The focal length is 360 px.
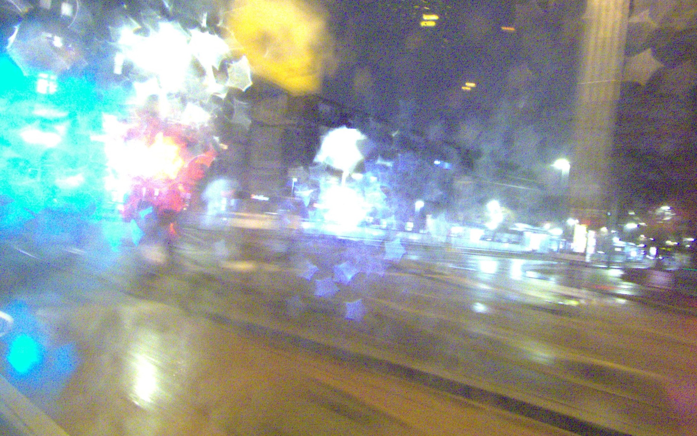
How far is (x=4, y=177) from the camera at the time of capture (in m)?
30.1

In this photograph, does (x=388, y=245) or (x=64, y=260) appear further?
(x=388, y=245)

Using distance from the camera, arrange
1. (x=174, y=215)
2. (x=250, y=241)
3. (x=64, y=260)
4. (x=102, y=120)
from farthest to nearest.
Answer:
(x=102, y=120) > (x=64, y=260) > (x=174, y=215) > (x=250, y=241)

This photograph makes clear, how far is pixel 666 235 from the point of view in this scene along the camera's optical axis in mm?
26750

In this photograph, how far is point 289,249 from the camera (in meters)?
11.2

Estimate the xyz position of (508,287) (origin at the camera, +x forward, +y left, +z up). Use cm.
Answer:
(1181, -524, -190)

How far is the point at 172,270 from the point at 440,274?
8.83 meters

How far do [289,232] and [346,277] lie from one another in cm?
667

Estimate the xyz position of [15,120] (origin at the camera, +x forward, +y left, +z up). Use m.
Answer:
(30.26, 28.30, 8.68)

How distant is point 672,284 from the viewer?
20476mm

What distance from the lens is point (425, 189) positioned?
217ft

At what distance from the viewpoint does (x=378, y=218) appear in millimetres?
59495

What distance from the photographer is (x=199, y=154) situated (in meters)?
40.7

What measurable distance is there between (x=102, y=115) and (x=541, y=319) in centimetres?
4024

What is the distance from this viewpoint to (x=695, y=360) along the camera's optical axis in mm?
5099

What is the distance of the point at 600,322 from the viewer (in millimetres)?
6945

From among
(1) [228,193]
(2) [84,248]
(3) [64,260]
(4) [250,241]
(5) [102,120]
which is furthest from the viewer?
(1) [228,193]

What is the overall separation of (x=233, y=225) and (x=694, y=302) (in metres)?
18.5

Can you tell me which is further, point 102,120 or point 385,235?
point 102,120

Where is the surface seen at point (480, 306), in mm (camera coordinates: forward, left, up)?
(6687, -2430, -1417)

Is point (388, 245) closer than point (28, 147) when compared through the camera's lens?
Yes

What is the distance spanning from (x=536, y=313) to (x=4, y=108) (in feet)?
135

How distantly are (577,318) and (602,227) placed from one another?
12.5 m
